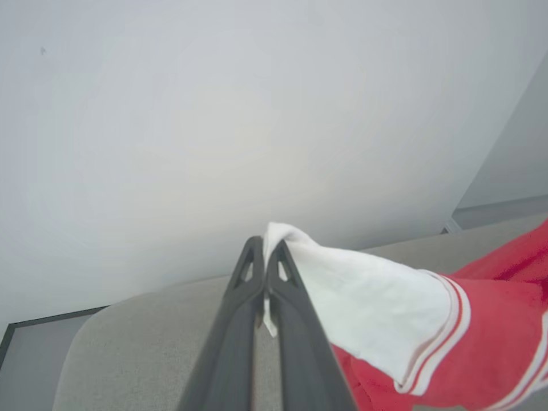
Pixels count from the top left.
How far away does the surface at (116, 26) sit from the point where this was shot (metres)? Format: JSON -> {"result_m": 0.317}
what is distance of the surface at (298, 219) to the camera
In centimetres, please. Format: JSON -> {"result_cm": 65.1}
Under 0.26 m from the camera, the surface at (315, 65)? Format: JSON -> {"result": false}
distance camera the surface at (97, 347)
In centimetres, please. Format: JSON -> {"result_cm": 39.7}
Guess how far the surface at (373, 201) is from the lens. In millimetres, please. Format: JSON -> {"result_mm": 642}
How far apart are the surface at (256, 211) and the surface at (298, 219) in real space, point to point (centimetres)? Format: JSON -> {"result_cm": 10.5}
